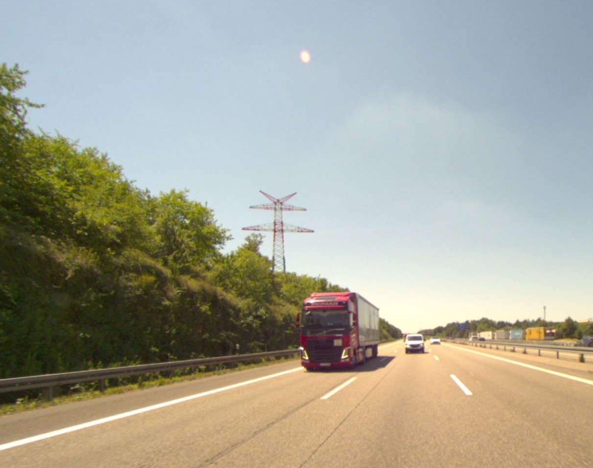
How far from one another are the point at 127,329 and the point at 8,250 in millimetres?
5494

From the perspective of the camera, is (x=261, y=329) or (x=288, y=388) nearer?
(x=288, y=388)

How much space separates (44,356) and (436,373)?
1390cm

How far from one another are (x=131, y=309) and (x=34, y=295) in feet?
16.9

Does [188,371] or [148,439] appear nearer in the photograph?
[148,439]

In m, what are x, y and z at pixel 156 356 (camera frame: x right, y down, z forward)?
(-6.29, 5.81, 22.57)

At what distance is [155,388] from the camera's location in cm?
1685

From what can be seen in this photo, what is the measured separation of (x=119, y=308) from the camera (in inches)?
839

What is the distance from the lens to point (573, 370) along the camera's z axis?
1538cm

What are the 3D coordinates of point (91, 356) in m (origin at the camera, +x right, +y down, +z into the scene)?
(-7.68, 4.93, 19.45)

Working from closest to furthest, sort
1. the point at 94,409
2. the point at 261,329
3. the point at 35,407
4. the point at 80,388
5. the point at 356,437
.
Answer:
the point at 356,437 < the point at 94,409 < the point at 35,407 < the point at 80,388 < the point at 261,329

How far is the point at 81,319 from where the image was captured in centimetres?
1960

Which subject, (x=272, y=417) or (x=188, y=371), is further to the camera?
(x=188, y=371)

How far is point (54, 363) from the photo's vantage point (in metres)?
17.2

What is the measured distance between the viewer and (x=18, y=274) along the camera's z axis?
17630mm

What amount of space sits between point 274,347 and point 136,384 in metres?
17.6

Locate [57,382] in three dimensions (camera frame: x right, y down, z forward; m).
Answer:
(-6.21, 4.12, 13.54)

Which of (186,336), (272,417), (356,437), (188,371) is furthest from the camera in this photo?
(186,336)

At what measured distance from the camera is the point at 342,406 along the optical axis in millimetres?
10263

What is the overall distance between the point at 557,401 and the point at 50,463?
31.2 ft

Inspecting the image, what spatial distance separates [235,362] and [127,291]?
5.93m

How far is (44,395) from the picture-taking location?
610 inches

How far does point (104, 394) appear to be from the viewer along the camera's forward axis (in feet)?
51.5
